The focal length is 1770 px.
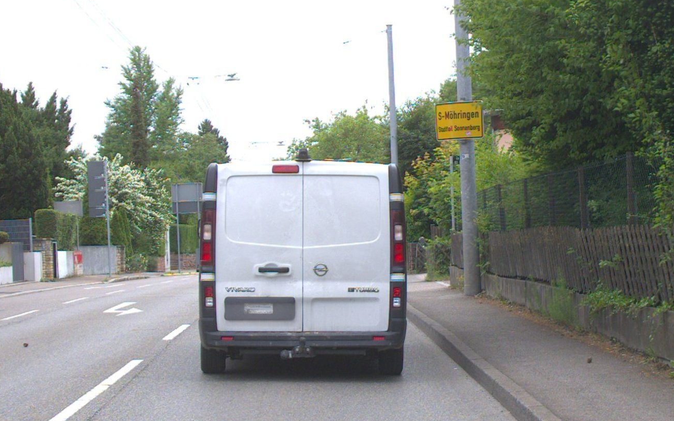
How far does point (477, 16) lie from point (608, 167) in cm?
244

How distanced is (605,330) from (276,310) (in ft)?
14.9

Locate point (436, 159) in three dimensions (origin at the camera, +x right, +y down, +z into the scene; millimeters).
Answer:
(3503, -1767, 62055)

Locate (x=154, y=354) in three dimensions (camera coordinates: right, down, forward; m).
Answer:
(-1.92, 1.50, 18.55)

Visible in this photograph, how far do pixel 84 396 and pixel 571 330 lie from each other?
6816 mm

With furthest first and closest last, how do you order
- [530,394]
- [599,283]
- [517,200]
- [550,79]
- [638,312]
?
[517,200], [550,79], [599,283], [638,312], [530,394]

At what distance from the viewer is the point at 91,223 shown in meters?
64.2

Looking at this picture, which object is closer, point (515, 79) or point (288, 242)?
point (288, 242)

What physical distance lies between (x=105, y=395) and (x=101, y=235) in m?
64.3

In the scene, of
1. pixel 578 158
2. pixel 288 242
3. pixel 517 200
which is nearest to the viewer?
pixel 288 242

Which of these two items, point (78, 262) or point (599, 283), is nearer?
point (599, 283)

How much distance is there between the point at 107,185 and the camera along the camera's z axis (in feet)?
257

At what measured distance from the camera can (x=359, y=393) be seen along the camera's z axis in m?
14.7

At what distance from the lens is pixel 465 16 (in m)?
21.0

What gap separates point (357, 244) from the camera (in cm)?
1494

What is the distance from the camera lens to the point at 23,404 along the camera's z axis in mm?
13962

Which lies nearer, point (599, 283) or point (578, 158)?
point (599, 283)

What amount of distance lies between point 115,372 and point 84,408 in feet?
10.6

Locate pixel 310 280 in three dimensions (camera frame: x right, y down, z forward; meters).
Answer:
(-0.22, 0.59, 14.88)

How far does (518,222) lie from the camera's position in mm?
26164

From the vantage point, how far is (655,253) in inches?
616

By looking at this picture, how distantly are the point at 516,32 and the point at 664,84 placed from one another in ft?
16.3

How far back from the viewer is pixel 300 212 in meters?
14.9
